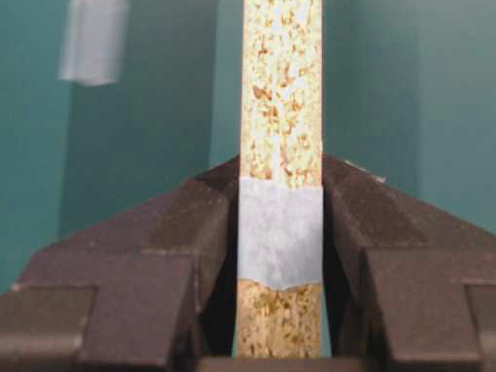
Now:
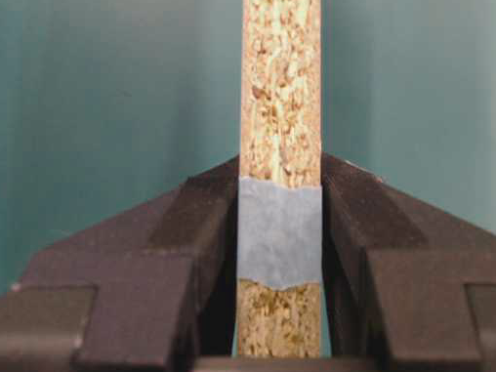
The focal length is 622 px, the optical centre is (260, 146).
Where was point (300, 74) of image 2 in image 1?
moved
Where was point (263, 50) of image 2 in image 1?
moved
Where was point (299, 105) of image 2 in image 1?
moved
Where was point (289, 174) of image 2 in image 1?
moved
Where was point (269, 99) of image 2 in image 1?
moved
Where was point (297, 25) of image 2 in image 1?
moved
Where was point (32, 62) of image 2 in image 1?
hidden
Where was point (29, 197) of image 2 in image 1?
hidden
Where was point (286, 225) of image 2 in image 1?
moved
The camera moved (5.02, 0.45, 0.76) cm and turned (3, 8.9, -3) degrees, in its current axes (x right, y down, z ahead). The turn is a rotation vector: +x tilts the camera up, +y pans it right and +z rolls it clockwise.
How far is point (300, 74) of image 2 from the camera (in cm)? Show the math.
Match in image 1: it moved, so can't triangulate
Depth by eye: about 13.3 cm
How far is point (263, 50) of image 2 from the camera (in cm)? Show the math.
Match in image 1: it moved, so can't triangulate
Depth by eye: about 13.4 cm
